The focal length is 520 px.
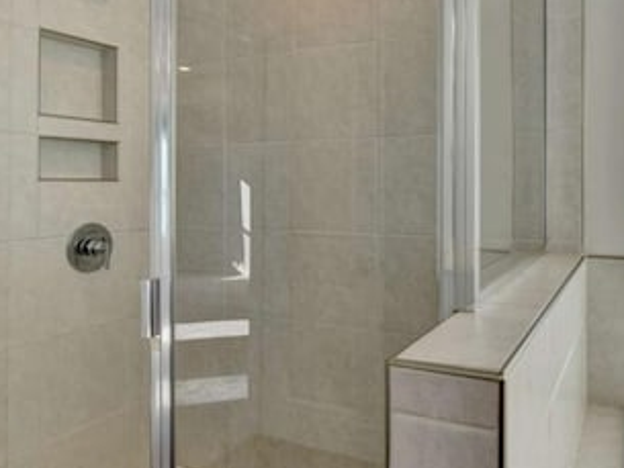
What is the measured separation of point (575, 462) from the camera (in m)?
1.11

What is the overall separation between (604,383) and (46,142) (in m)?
1.69

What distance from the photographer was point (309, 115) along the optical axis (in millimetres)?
1598

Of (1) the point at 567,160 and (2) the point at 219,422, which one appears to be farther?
(2) the point at 219,422

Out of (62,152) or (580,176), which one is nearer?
(580,176)

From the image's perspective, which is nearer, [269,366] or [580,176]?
[580,176]

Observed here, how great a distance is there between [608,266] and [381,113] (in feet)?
2.52

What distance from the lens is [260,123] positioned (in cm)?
165

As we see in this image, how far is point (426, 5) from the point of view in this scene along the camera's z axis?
1.16m

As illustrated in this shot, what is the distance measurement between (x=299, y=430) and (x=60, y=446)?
668 mm

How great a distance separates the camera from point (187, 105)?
4.76 feet

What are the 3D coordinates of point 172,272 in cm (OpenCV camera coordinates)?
(-32, 9, 138)

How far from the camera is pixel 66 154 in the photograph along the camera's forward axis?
1.62 meters

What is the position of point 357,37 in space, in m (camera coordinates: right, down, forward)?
(0.14, -0.58, 1.50)

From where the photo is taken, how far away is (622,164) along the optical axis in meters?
1.30

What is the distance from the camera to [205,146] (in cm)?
155

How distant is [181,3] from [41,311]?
939 mm

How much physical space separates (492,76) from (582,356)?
2.59ft

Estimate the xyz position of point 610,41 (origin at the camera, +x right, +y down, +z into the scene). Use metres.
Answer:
(0.83, -0.54, 1.29)

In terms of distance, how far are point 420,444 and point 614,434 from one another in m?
0.92

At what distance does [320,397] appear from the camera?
5.33 ft
